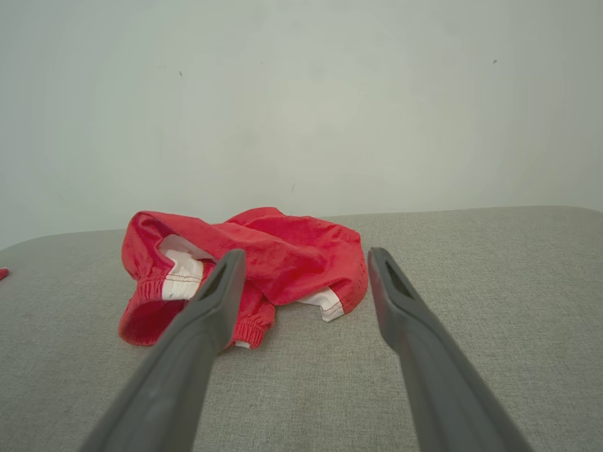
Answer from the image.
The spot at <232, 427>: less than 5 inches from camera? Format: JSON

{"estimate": false}

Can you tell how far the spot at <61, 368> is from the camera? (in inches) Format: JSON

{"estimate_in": 10.3}

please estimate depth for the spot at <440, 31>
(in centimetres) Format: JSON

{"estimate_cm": 50.2}

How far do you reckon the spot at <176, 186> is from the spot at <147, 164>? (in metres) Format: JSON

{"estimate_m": 0.075}

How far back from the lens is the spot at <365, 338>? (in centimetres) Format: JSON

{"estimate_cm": 24.4}

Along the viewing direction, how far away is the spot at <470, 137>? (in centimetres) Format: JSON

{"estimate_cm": 56.4}

